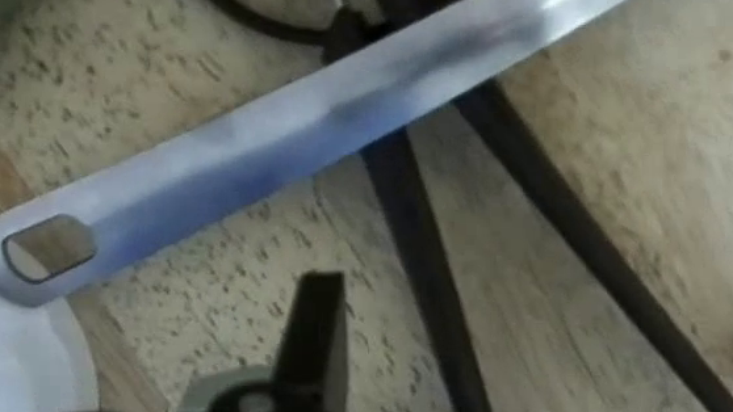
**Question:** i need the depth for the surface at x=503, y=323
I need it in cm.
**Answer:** 23.7

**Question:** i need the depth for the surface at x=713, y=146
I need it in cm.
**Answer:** 22.4

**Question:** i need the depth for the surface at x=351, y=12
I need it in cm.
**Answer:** 21.1

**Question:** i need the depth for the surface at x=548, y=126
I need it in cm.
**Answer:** 22.9

